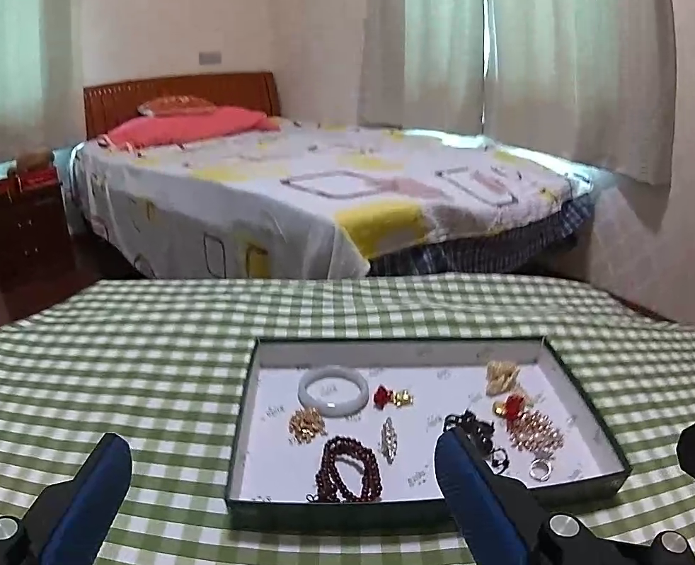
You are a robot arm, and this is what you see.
depth at the dark nightstand located at (24, 224) ... 5.6 ft.
depth of the bed located at (314, 189) ... 3.1 ft.
far object the shallow dark green tray located at (321, 518) vs the surface at (461, 379) ... The surface at (461, 379).
Distance (the surface at (364, 377), the bed located at (314, 189)) ... 1.9 ft.
viewer distance to the surface at (610, 61) ... 4.5 ft.
range to the surface at (462, 166) ... 4.7 ft.
